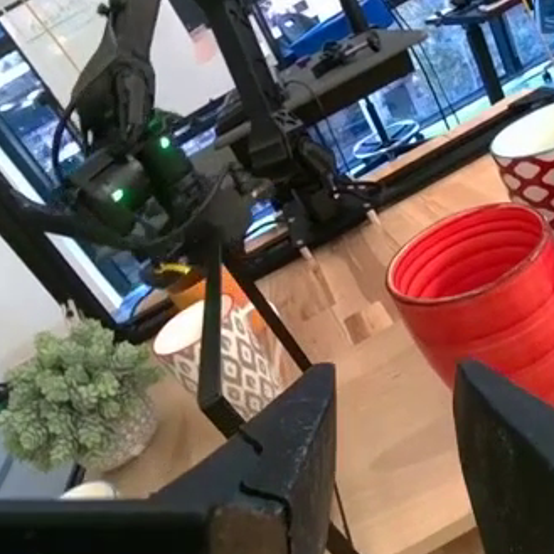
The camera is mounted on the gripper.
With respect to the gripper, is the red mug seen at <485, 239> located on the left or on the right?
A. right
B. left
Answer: A
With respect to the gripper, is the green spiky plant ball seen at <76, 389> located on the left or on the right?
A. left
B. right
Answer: A
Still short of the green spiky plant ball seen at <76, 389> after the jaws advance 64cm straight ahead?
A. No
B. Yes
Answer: A
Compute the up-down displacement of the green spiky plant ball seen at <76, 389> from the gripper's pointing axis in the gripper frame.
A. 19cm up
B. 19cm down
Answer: B
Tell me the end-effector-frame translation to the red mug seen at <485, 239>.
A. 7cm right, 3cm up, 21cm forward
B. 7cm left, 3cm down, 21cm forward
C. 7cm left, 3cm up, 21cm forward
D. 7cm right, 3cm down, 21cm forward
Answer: D
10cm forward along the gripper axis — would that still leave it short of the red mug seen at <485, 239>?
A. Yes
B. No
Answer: A
